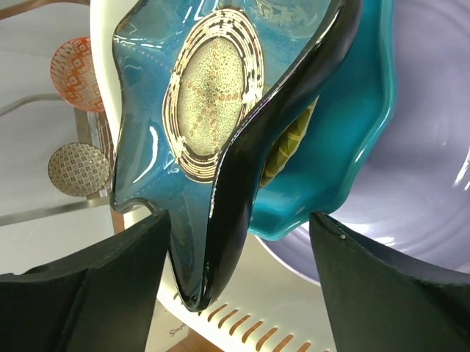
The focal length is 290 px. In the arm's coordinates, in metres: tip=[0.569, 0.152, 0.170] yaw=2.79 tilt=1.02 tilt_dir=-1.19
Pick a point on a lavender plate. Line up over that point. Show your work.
Lavender plate: pixel (433, 139)
Going straight down, the gripper lands at: (291, 200)
Offset right in the image ≈ 0.062 m
Offset up in the image ≈ 0.039 m
Image right, in the arm's axes = (cos(yaw), sin(yaw)) = (cos(2.79), sin(2.79)) = (-0.939, 0.344)
Image up, in the arm's axes = (-sin(yaw), cos(yaw)) = (-0.344, -0.939)
Move = offset right · image right + offset up · image up = 0.062 · (-0.939, 0.344) + 0.039 · (-0.344, -0.939) = (-0.072, -0.015) m
Goal = tip + move = (0.569, 0.152) + (-0.072, -0.015) = (0.497, 0.137) m
Length of the move = √((-0.072)² + (-0.015)²) = 0.074 m
Already lined up (within 0.02 m)? 0.074 ≥ 0.02, so no
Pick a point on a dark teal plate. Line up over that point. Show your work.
Dark teal plate: pixel (345, 147)
Going straight down, the gripper lands at: (291, 200)
Offset right in the image ≈ 0.034 m
Offset up in the image ≈ 0.035 m
Image right, in the arm's axes = (cos(yaw), sin(yaw)) = (cos(2.79), sin(2.79)) = (-0.939, 0.344)
Image up, in the arm's axes = (-sin(yaw), cos(yaw)) = (-0.344, -0.939)
Move = offset right · image right + offset up · image up = 0.034 · (-0.939, 0.344) + 0.035 · (-0.344, -0.939) = (-0.044, -0.021) m
Goal = tip + move = (0.569, 0.152) + (-0.044, -0.021) = (0.525, 0.131) m
Length of the move = √((-0.044)² + (-0.021)²) = 0.049 m
Already lined up (within 0.02 m)? 0.049 ≥ 0.02, so no
